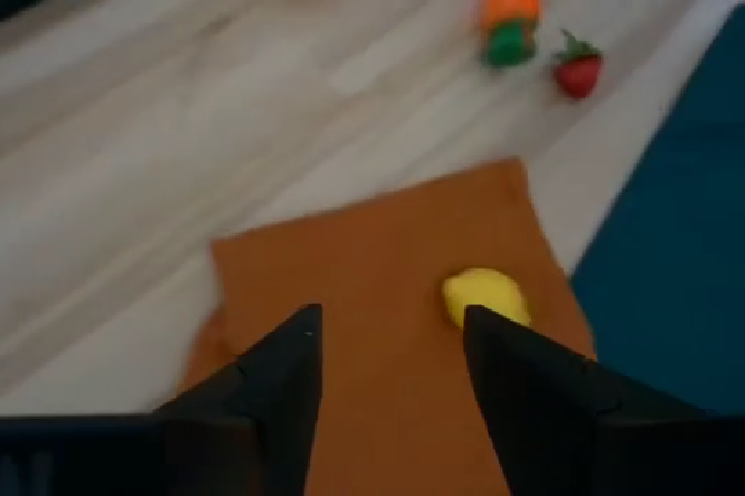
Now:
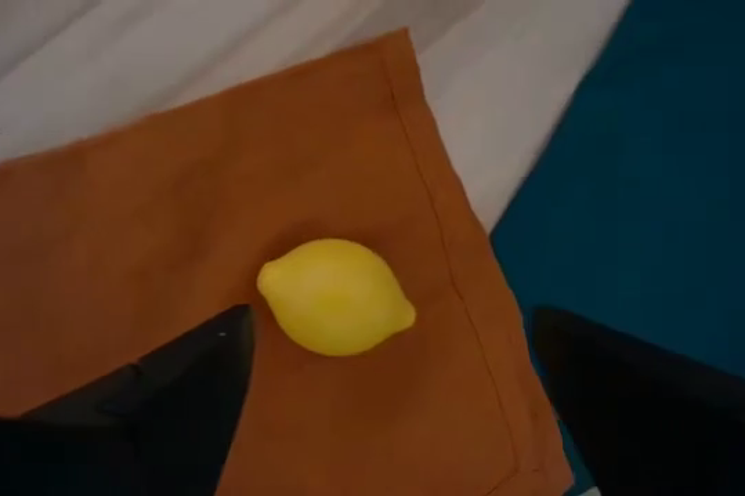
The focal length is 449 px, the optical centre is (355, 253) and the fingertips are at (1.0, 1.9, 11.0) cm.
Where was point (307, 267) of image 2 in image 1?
[473, 279]
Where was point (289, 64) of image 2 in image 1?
[456, 169]
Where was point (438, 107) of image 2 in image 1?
[536, 199]
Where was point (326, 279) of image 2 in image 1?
[487, 286]
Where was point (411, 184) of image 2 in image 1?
[522, 242]
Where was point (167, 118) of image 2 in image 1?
[393, 197]
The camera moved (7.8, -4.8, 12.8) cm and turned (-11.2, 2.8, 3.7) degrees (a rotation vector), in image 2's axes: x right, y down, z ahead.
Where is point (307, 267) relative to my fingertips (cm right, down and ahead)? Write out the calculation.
Match in image 1: (473, 279)
Lens distortion: small
Corrected for the turn = (473, 279) rotated by (11.2, -2.8, -3.7) degrees = (449, 184)
Disparity in x = 449 - 307 = 142 px
Pixels from centre = 449 - 355 = 94 px
Depth = (focal length · move right - pixels from centre · move ahead) / disparity = (449 · 7.8 - 94 · 12.8) / 142 = (3502.2 - 1203.2) / 142 = 2299 / 142 = 16.2 cm
Right of the camera = (x - centre x) · depth / focal length = (307 - 355) · 16.2 / 449 = -1.7 cm
Down from the camera = (y - centre y) · depth / focal length = (267 - 253) · 16.2 / 449 = 0.5 cm
Offset = (right, down, depth) - fingertips = (-1.7, 0.5, 16.2) - (1.0, 1.9, 11.0) = (-2.7, -1.4, 5.2) cm
Between the fingers? no
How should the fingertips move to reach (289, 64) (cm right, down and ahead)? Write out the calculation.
Match in image 1: (456, 169)
Lens distortion: small
Corrected for the turn = (456, 169) rotated by (11.2, -2.8, -3.7) degrees = (430, 69)
Disparity in x = 430 - 289 = 141 px
Pixels from centre = 430 - 355 = 75 px
Depth = (focal length · move right - pixels from centre · move ahead) / disparity = (449 · 7.8 - 75 · 12.8) / 141 = (3502.2 - 960) / 141 = 2542.2 / 141 = 18.0 cm
Right of the camera = (x - centre x) · depth / focal length = (289 - 355) · 18.0 / 449 = -2.6 cm
Down from the camera = (y - centre y) · depth / focal length = (64 - 253) · 18.0 / 449 = -7.6 cm
Offset = (right, down, depth) - fingertips = (-2.6, -7.6, 18.0) - (1.0, 1.9, 11.0) = (-3.6, -9.5, 7.0) cm
Between the fingers? no
